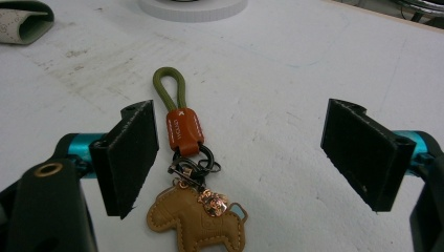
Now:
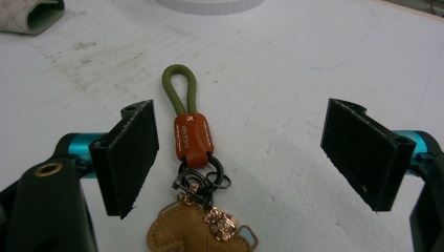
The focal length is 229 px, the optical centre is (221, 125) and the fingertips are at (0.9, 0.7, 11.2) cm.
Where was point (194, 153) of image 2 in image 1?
[186, 143]
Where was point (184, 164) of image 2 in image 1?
[178, 153]
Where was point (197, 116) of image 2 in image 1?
[187, 110]
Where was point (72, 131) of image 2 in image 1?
[71, 132]
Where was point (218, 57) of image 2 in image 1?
[204, 59]
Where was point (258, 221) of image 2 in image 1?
[247, 199]
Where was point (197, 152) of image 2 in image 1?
[189, 142]
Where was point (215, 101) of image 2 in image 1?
[203, 98]
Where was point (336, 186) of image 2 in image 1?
[316, 166]
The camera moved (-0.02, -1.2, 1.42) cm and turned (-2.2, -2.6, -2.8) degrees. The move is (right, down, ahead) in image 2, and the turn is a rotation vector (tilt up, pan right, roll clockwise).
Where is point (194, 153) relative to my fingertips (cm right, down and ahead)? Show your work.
In image 1: (186, 143)
Lens distortion: small
Without the rotation = (186, 143) rotated by (2.2, 2.6, 2.8) degrees = (196, 133)
Shift in y = 133 − 153 = -20 px
Pixels from centre = 133 − 125 = 8 px
Depth = (focal length × move down − pixels from centre × move ahead) ÷ shift = (229 × (-1.2) − 8 × 1.42) ÷ (-20) = (-274.8 − 11.36) ÷ (-20) = -286.16 ÷ (-20) = 14.3 cm
Right of the camera = (x − centre x) × depth ÷ focal length = (194 − 221) × 14.3 ÷ 229 = -1.7 cm
Down from the camera = (y − centre y) × depth ÷ focal length = (153 − 125) × 14.3 ÷ 229 = 1.7 cm
Offset = (right, down, depth) − fingertips = (-1.7, 1.7, 14.3) − (0.9, 0.7, 11.2) = (-2.6, 1.0, 3.1) cm
Between the fingers? no
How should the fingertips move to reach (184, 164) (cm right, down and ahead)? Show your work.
In image 1: (178, 153)
Lens distortion: small
Without the rotation = (178, 153) rotated by (2.2, 2.6, 2.8) degrees = (188, 142)
Shift in y = 142 − 164 = -22 px
Pixels from centre = 142 − 125 = 17 px
Depth = (focal length × move down − pixels from centre × move ahead) ÷ shift = (229 × (-1.2) − 17 × 1.42) ÷ (-22) = (-274.8 − 24.14) ÷ (-22) = -298.94 ÷ (-22) = 13.6 cm
Right of the camera = (x − centre x) × depth ÷ focal length = (184 − 221) × 13.6 ÷ 229 = -2.2 cm
Down from the camera = (y − centre y) × depth ÷ focal length = (164 − 125) × 13.6 ÷ 229 = 2.3 cm
Offset = (right, down, depth) − fingertips = (-2.2, 2.3, 13.6) − (0.9, 0.7, 11.2) = (-3.1, 1.6, 2.4) cm
Between the fingers? no
